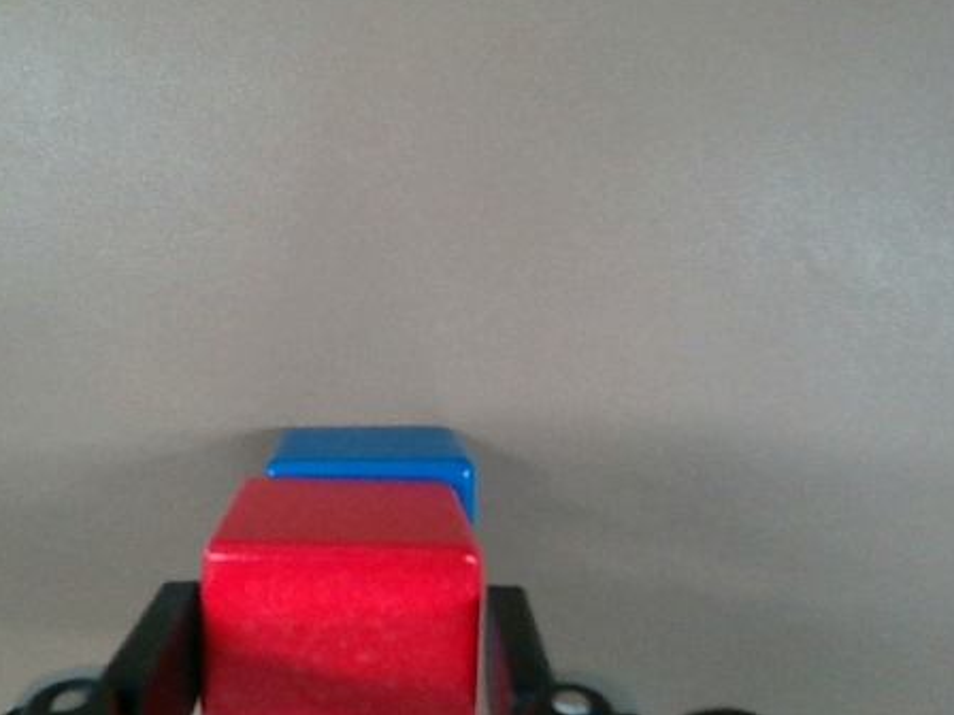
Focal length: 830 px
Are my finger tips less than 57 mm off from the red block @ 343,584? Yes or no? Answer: yes
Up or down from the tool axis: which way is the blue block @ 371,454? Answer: up
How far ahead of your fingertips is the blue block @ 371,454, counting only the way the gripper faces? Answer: 44 mm
